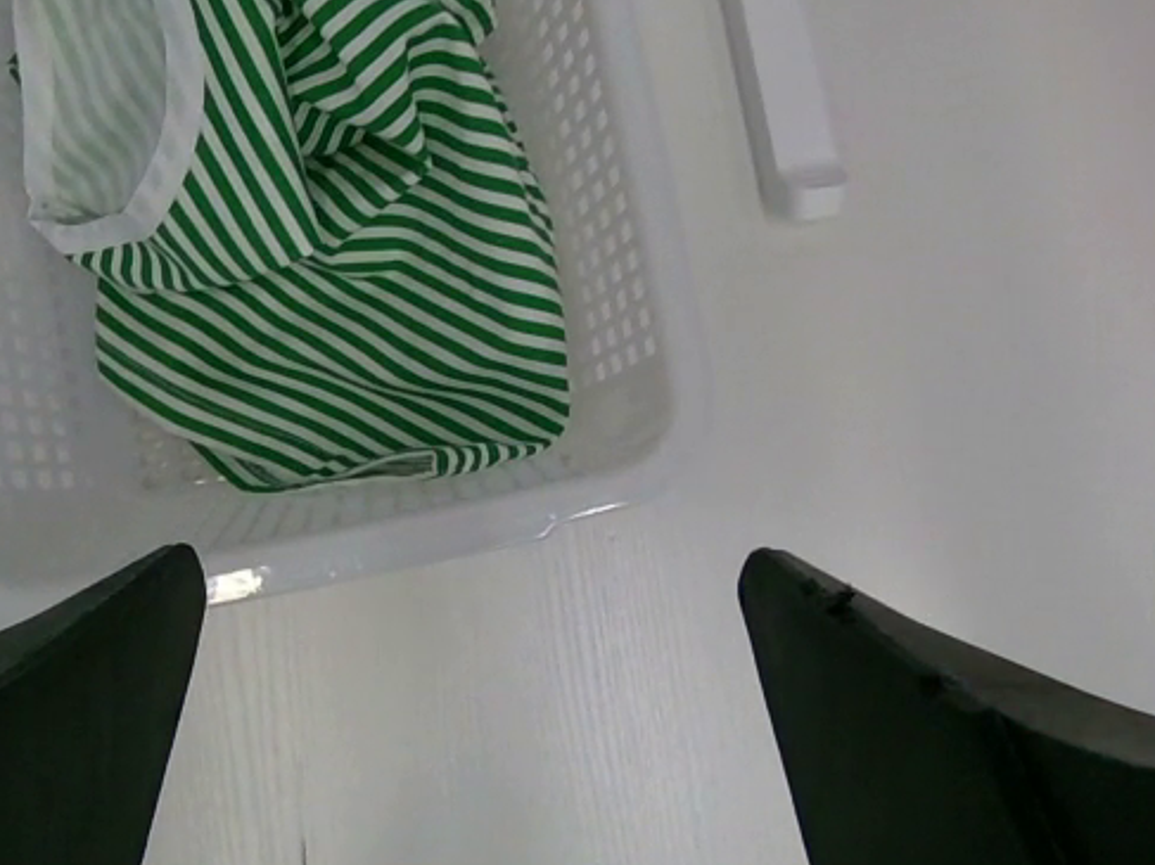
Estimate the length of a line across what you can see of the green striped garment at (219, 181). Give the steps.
Actual size: about 19.4 cm
Edge pixels: (30, 206), (520, 142)
Size in pixels = sqrt((520 - 30)^2 + (206 - 142)^2) = 494 px
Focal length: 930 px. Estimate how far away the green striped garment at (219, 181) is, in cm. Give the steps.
Distance from the camera = focal length * actual size / size in pixels = 930 * 19.4 / 494 = 36.5 cm
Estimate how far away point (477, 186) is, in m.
0.339
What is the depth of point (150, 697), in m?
0.125
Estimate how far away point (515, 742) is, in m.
0.393
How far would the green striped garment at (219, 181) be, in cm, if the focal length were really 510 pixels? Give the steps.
Distance from the camera = focal length * actual size / size in pixels = 510 * 19.4 / 494 = 20.0 cm
